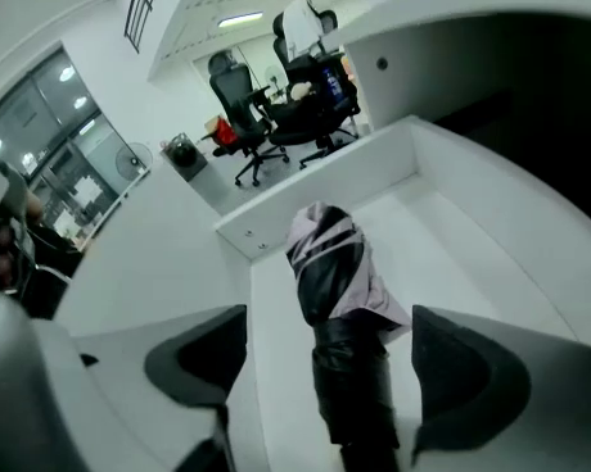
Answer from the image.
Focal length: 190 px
Prompt: Range to the spot at pixel 215,250?
Response: 23.9 cm.

Prompt: What's the distance to the spot at pixel 343,137 from the camera position?
Response: 125.2 cm.

Prompt: From where this photo was taken, how far away is the spot at pixel 235,189?
Response: 208.9 cm.

Prompt: Distance of the spot at pixel 274,177 from the lens?
Response: 178.7 cm.

